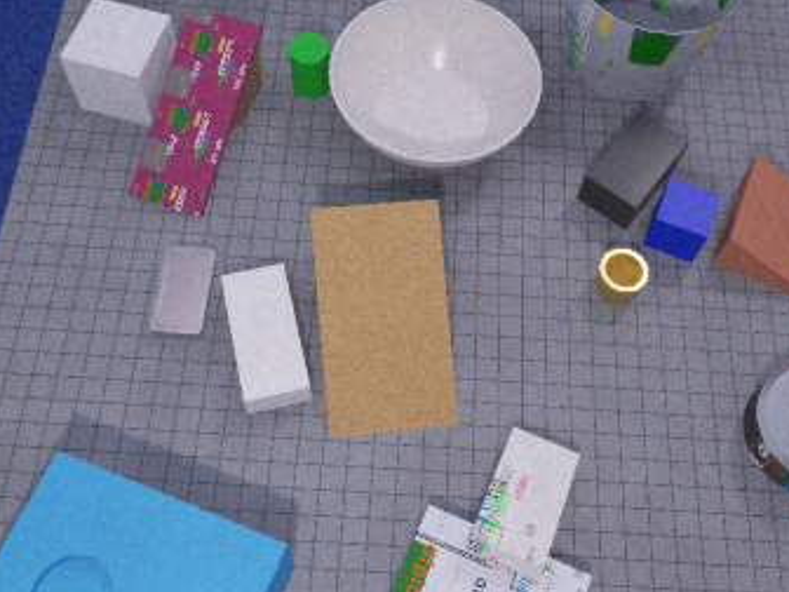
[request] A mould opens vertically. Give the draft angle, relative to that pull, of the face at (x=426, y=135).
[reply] 90°
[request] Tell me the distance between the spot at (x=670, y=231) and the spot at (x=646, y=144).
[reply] 73 millimetres
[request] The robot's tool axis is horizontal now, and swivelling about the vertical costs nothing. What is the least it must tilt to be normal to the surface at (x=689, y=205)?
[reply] 90°
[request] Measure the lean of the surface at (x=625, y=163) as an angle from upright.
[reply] 90°
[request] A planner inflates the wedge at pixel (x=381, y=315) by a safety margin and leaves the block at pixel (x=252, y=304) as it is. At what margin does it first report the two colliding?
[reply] 9 millimetres
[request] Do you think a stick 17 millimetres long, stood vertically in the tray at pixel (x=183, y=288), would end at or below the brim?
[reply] no
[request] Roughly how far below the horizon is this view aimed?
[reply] 64°
